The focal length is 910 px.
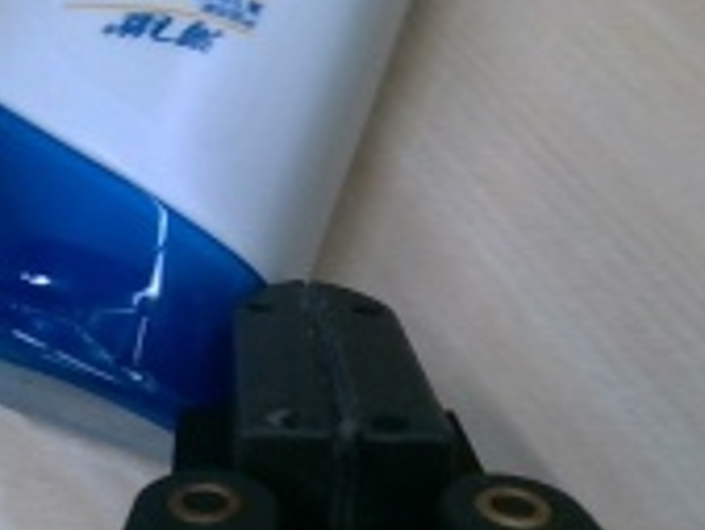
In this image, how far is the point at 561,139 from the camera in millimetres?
140

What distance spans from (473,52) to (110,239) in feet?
0.231

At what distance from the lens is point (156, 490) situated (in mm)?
70

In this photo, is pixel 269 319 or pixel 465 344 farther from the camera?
pixel 465 344

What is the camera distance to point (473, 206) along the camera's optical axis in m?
0.135

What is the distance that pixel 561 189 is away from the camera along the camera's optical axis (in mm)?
136

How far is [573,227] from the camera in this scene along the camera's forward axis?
0.133 m

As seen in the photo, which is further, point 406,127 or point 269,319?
point 406,127

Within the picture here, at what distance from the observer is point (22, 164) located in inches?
4.20

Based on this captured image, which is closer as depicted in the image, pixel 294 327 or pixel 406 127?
pixel 294 327

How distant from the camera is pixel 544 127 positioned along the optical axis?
14.1 centimetres

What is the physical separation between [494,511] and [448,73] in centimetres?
8.9

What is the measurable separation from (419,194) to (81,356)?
0.189 feet

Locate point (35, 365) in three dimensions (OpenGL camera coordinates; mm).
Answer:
(-37, -12, -103)

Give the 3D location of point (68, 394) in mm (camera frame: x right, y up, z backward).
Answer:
(-34, -16, -106)

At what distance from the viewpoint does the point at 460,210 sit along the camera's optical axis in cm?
13.5

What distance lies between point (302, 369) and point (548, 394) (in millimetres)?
51

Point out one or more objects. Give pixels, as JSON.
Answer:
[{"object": "bottle", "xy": [210, 18]}]
